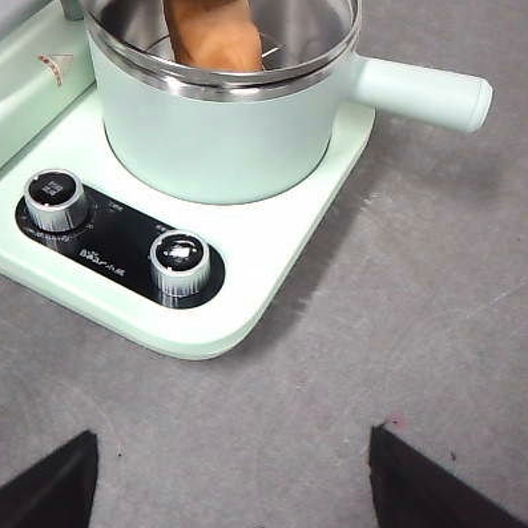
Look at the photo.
Compute the distance from the fingertips to the steamer seen at [222, 128]. about 23.3 centimeters
how should the end effector move to reach the potato seen at [210, 29], relative to itself left 1.3 centimeters / up 9.4 centimeters / forward 26.3 centimeters
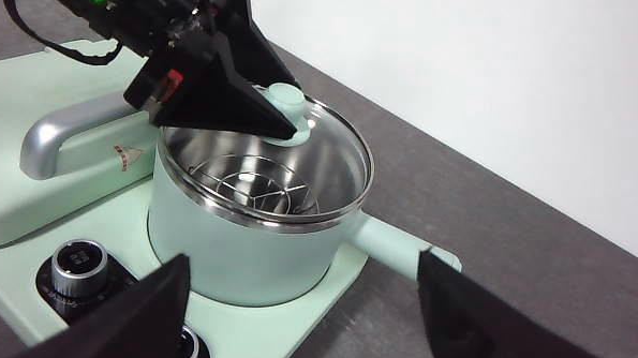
Compute the distance from the fingertips to the steamer seen at [242, 252]. about 19.2 centimeters
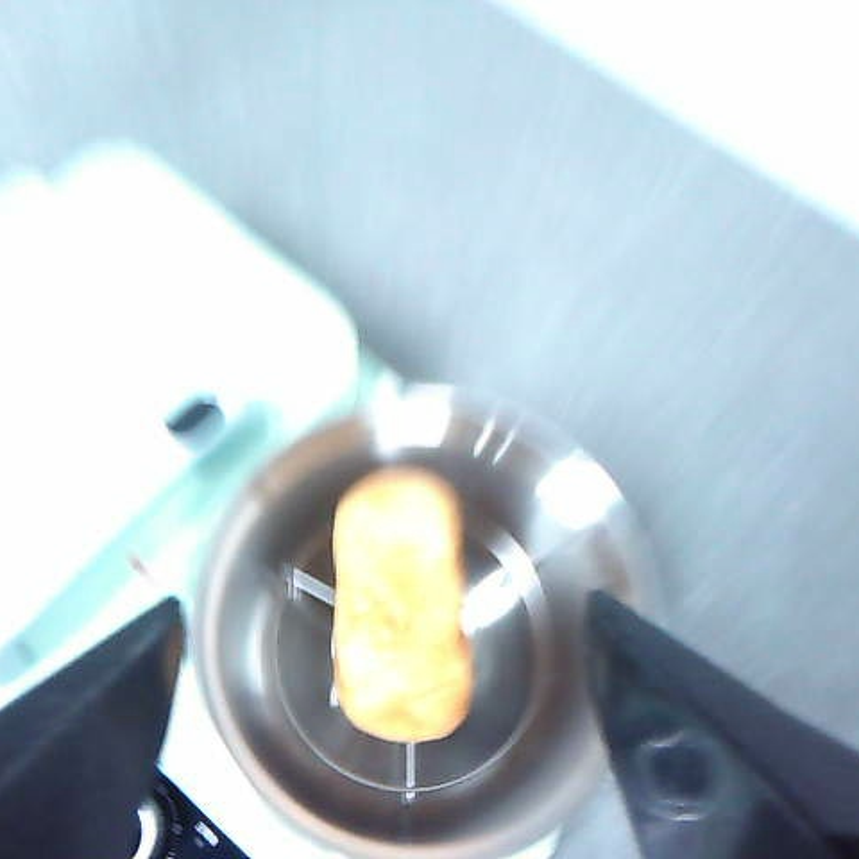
Compute the distance from the fingertips to the steamer seen at [414, 618]. about 15.1 centimeters
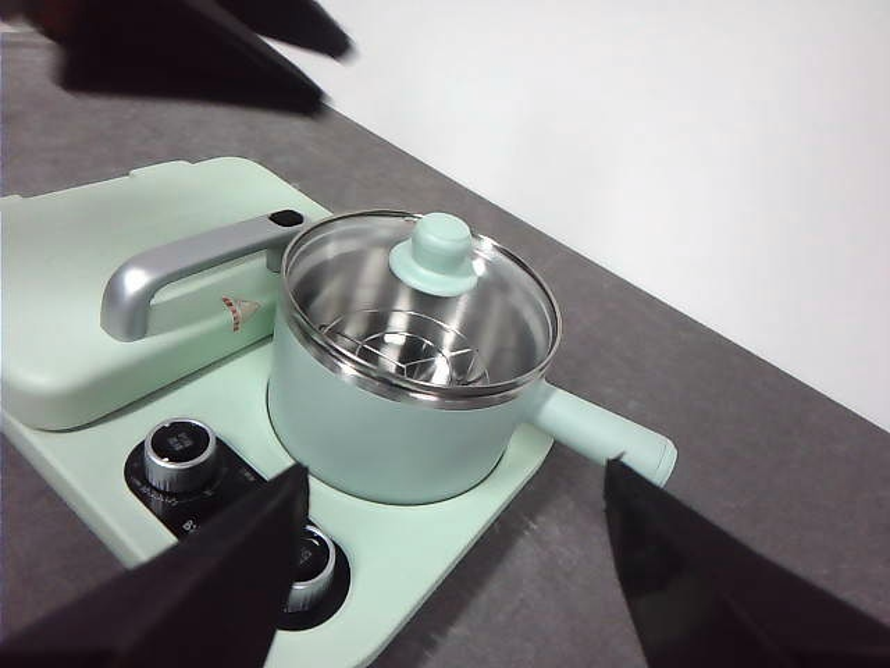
Compute the distance from the fingertips to the steamer seen at [408, 409]. about 17.4 centimeters
